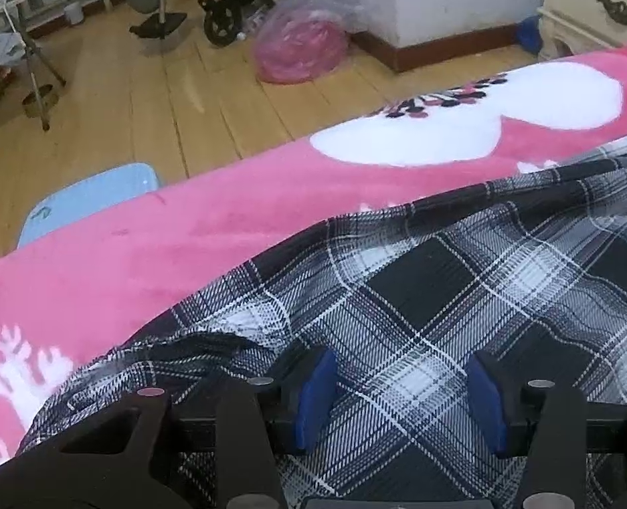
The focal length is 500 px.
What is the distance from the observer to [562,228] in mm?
173

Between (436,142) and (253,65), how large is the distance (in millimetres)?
1307

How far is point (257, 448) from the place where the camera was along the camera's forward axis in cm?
7.9

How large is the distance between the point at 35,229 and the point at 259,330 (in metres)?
0.618

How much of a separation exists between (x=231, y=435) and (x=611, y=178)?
0.185 metres

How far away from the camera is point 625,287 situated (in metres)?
0.150

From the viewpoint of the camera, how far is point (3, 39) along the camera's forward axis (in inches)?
75.68

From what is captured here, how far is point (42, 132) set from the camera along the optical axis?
4.678 feet

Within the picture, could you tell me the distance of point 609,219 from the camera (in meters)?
0.173

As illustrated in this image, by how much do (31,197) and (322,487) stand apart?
1318 millimetres

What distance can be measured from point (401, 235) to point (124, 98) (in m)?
1.493

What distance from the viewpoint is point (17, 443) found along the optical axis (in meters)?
0.162

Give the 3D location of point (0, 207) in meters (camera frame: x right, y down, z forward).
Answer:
(-0.875, -0.122, 1.183)

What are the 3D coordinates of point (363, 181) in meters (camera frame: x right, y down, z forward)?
(0.022, -0.033, 0.225)

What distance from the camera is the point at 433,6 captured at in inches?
45.64

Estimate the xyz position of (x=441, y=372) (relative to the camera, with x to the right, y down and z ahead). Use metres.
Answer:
(0.037, 0.035, 0.140)

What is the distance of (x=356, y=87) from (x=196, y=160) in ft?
1.458

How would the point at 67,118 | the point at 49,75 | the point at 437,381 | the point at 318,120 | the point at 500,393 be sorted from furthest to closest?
1. the point at 49,75
2. the point at 67,118
3. the point at 318,120
4. the point at 437,381
5. the point at 500,393

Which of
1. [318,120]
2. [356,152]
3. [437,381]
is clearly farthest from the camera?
[318,120]

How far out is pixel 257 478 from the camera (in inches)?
2.79

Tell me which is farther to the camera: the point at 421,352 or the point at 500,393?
the point at 421,352

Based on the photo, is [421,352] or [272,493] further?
[421,352]
